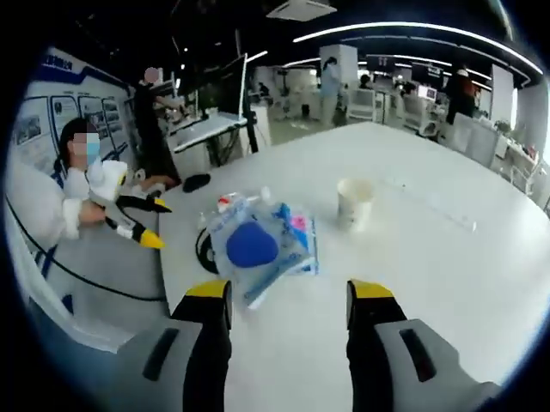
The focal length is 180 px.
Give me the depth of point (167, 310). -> 22.6 cm
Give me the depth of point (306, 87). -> 404.7 cm
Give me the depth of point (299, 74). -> 384.0 cm
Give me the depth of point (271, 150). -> 70.4 cm
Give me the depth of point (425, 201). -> 36.0 cm
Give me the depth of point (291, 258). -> 21.9 cm
